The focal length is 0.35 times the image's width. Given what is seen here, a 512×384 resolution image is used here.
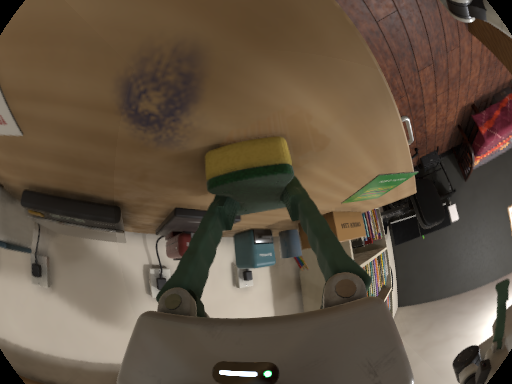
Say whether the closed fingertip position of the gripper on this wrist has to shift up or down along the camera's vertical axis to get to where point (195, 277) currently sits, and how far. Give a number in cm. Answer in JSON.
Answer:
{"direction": "down", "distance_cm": 4.8}

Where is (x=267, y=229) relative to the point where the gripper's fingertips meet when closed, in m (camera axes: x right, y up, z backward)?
(0.031, -0.110, -0.350)

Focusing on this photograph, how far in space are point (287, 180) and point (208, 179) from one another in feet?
0.191

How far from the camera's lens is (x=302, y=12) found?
4.6cm

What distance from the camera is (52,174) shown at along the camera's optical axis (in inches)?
4.36

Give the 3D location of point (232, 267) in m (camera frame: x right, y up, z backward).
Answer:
(-0.087, -0.281, -0.630)

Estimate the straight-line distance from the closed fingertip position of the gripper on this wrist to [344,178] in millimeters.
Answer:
129

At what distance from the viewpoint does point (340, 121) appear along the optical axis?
11.7 cm

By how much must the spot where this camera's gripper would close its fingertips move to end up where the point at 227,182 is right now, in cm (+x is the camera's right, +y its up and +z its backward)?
(-2.2, 0.7, 5.5)

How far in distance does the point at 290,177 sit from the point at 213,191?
57 mm

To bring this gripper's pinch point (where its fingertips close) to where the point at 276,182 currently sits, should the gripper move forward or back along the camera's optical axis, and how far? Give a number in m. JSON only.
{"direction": "back", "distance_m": 0.044}

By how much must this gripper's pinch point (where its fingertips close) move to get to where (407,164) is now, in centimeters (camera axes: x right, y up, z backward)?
(22.1, 4.1, -2.2)

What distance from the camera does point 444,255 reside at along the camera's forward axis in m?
1.666

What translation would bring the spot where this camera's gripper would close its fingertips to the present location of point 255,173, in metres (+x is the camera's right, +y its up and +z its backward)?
(-0.003, 0.013, 0.057)

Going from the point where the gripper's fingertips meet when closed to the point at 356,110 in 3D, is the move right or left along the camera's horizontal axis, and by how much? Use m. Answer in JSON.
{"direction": "right", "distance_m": 0.068}

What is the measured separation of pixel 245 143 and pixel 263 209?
92 mm

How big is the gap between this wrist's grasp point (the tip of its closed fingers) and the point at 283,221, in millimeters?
305

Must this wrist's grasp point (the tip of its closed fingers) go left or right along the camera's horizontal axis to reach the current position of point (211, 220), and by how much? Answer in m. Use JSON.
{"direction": "left", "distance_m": 0.035}

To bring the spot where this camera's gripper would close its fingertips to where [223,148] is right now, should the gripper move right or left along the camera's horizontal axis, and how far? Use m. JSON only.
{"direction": "left", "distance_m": 0.027}

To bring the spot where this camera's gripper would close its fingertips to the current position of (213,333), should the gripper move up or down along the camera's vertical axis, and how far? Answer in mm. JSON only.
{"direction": "down", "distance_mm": 45}
